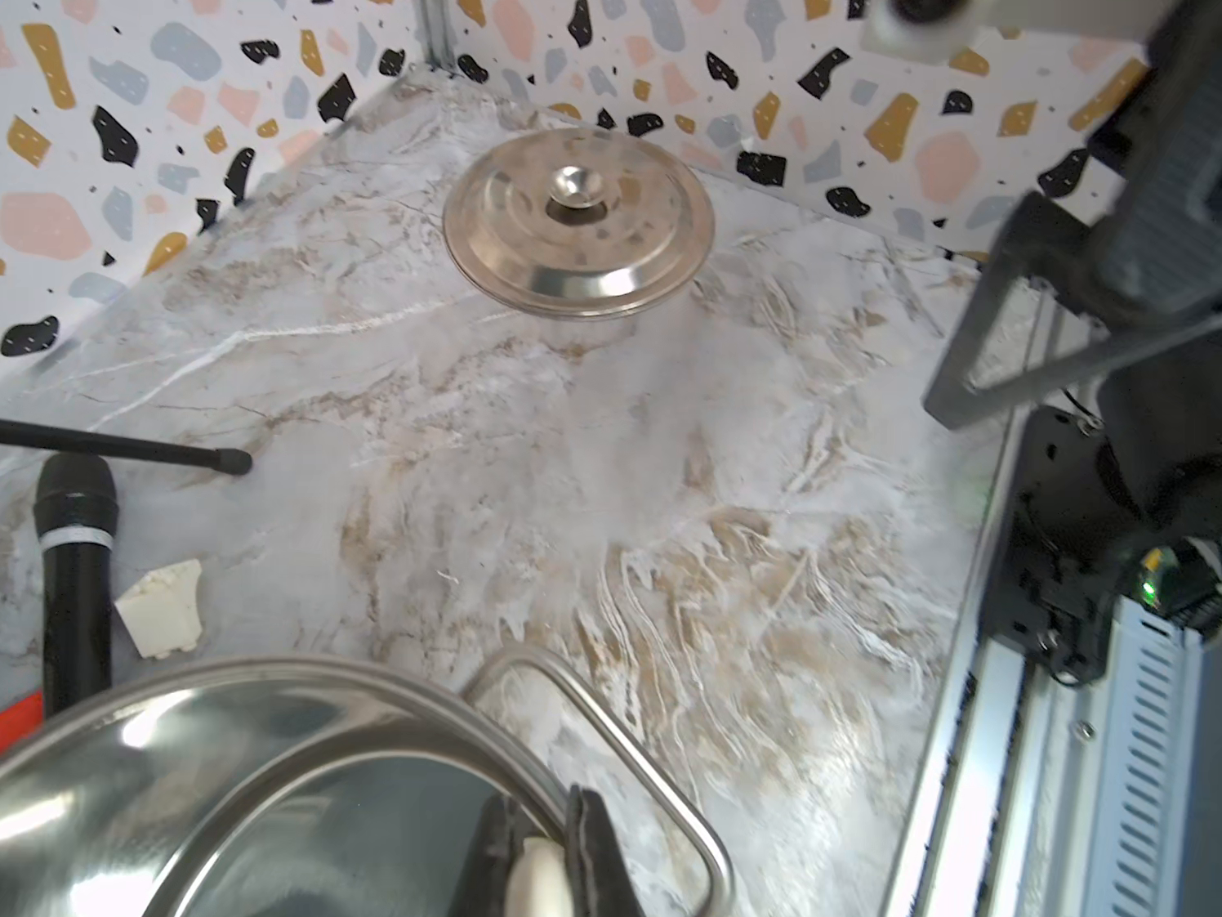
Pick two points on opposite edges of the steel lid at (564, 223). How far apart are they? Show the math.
Physical span ≈ 26.3 cm
Edges: (444, 223), (713, 223)
Span in pixels = 713 - 444 = 269 px
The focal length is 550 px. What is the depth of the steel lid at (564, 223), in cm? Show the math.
Distance = focal length × physical span / span in pixels = 550 × 26.3 / 269 = 53.8 cm
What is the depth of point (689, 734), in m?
0.34
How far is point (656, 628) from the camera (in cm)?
36.4
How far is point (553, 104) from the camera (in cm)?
68.9
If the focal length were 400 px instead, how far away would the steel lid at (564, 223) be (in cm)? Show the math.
Distance = focal length × physical span / span in pixels = 400 × 26.3 / 269 = 39.1 cm
